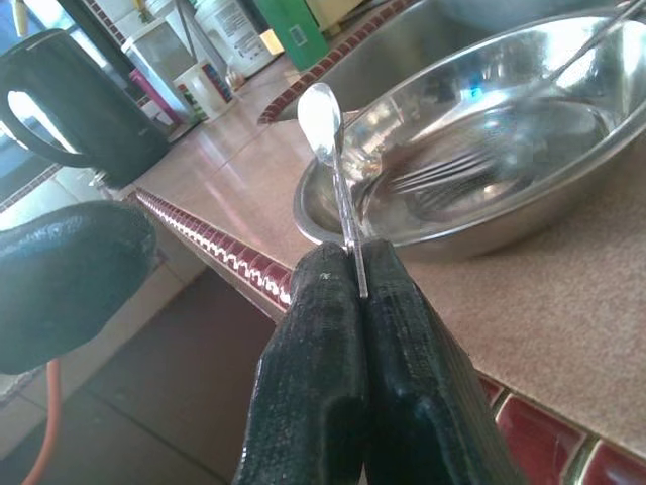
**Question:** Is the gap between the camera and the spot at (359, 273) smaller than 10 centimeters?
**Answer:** yes

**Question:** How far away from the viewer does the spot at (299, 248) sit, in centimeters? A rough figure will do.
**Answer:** 21 centimeters

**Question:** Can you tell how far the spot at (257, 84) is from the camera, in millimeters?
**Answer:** 780 millimeters

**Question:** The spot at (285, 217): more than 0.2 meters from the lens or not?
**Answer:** yes

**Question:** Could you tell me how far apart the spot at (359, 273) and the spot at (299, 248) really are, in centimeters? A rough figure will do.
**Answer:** 13 centimeters

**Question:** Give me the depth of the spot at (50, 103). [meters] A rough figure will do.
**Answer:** 0.69 meters

